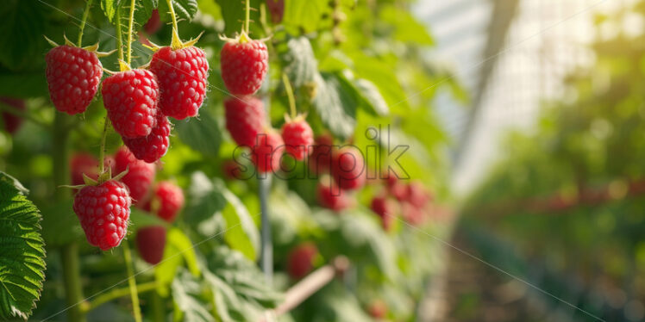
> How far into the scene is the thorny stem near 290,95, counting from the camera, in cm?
roughly 31.6cm
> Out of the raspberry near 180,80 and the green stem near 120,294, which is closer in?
the raspberry
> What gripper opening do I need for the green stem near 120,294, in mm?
roughly 3mm
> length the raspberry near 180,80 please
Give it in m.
roughly 0.021m
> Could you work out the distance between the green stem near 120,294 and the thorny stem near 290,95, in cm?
roughly 11.2cm
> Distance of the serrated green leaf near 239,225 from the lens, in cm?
roughly 37.3cm
